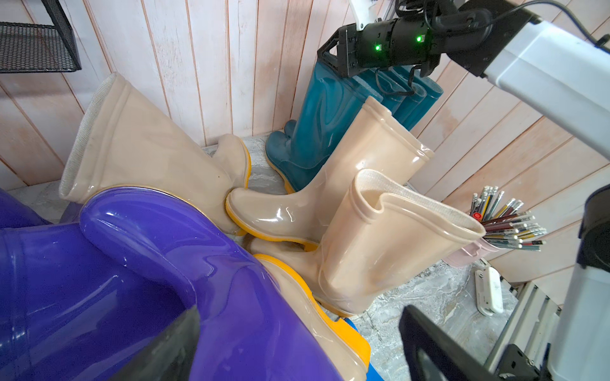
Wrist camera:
* **side shift to align with the beige rain boot near <293, 217>:** 1.1 cm left.
* **fingertip approach offset of the beige rain boot near <293, 217>:** 25.0 cm.
